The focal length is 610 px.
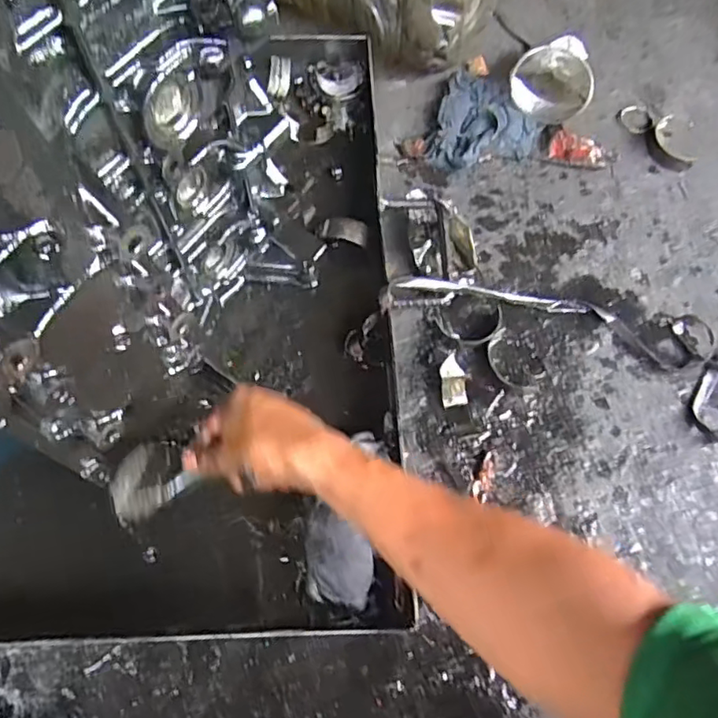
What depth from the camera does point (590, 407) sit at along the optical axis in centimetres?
61.8

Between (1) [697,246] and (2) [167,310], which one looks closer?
(2) [167,310]

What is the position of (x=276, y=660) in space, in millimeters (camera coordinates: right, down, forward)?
(-70, 258, 518)

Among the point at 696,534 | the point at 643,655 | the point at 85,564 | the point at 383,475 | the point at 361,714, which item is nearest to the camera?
the point at 643,655

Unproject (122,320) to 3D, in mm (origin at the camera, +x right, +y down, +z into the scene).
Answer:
(-147, -24, 375)

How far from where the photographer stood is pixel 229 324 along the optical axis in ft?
2.262

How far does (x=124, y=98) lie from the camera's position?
1.255 feet

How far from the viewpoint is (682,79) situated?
32.06 inches

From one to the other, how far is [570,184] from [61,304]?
61.9 centimetres

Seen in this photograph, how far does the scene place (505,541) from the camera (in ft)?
1.030

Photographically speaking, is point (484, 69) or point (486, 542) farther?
point (484, 69)

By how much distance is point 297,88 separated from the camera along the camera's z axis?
78.1 centimetres

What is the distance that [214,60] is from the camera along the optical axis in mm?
403

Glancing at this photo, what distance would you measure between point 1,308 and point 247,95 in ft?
0.955

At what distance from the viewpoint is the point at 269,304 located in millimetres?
662

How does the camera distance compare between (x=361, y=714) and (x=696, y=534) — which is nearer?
(x=361, y=714)

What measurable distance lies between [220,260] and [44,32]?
29.9 cm

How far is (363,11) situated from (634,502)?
0.632 metres

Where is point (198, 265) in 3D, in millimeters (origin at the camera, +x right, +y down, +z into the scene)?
(-153, -89, 572)

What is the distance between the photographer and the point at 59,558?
69.1 centimetres

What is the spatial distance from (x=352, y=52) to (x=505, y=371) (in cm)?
47.0

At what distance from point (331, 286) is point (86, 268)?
39.9 cm

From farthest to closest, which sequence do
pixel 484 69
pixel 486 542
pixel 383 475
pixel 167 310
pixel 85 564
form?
pixel 484 69, pixel 85 564, pixel 167 310, pixel 383 475, pixel 486 542
